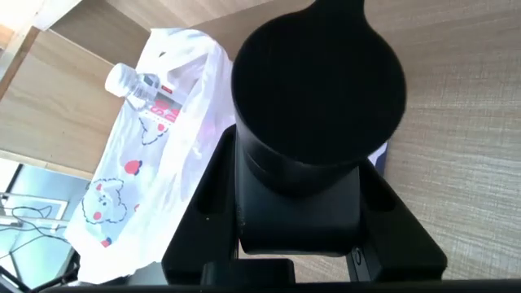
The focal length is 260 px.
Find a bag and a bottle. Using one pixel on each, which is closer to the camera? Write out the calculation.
Bag: pixel (131, 199), depth ≈ 42.4 cm
Bottle: pixel (149, 96), depth ≈ 33.8 cm
Comparison: 33.8 < 42.4
Closer: bottle
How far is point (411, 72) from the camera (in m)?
0.29
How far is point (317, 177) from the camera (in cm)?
5.7
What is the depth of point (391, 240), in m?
0.07
